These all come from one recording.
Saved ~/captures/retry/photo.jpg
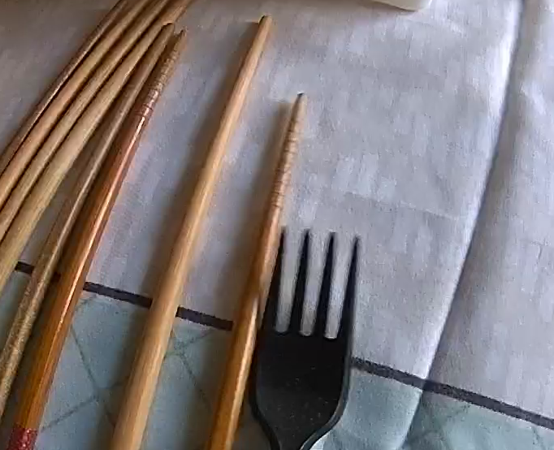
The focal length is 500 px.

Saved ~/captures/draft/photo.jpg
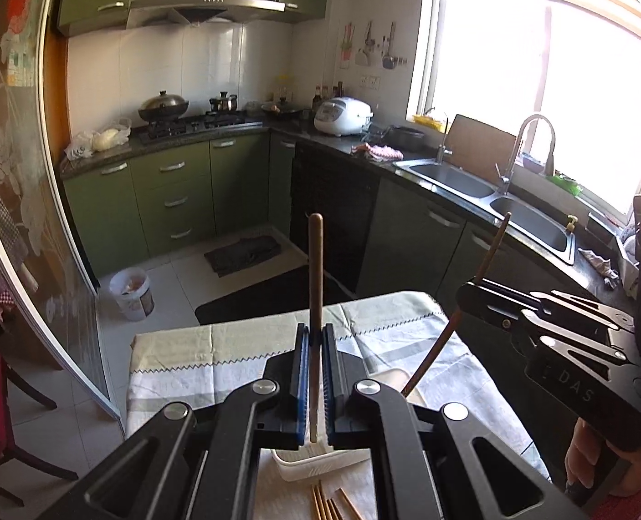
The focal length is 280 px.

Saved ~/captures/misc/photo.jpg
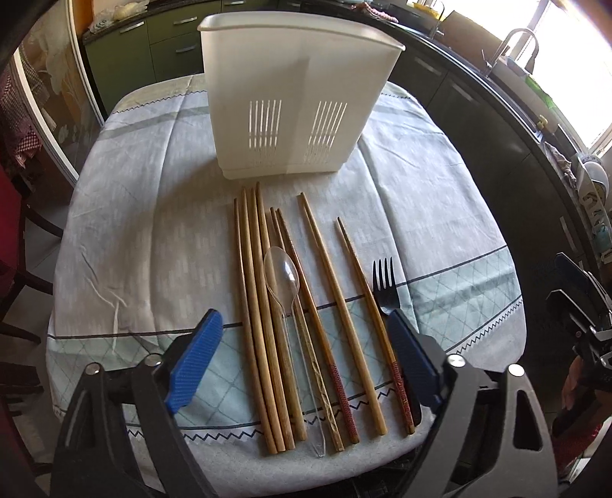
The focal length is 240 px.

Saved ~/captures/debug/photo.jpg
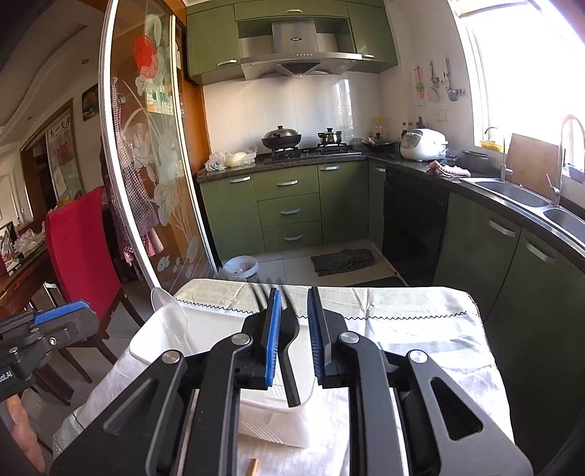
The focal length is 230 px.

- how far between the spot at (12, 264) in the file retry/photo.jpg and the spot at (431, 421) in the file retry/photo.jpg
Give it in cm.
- 13.4 centimetres
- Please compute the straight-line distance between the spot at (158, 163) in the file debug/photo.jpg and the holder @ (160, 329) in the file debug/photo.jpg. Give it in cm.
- 113.3 centimetres
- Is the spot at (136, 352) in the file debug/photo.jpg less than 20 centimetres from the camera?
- yes
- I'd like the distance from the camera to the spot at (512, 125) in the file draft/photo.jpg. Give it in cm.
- 109.0 centimetres
